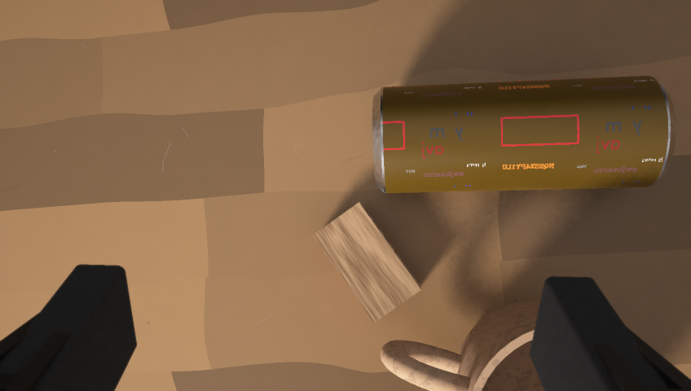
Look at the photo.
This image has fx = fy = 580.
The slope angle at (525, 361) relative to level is 0°.
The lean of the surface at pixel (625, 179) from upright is 26°.
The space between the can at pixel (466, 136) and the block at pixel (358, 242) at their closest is 0.013 metres.
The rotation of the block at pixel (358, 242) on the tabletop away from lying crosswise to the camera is 55°.
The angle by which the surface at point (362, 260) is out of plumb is 90°.
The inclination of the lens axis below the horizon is 83°.
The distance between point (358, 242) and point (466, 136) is 0.079 metres.
